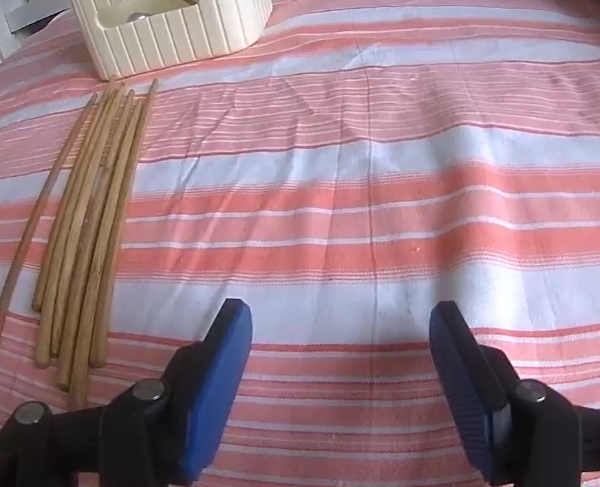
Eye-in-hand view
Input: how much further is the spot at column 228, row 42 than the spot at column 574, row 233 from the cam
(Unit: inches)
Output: 6.5 inches
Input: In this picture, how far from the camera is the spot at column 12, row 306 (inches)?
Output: 6.8 inches
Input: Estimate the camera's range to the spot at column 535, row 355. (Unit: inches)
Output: 4.5 inches
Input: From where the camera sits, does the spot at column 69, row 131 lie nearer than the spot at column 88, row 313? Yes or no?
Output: no
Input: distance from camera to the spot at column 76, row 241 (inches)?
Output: 7.6 inches
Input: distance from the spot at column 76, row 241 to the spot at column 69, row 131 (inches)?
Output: 5.4 inches
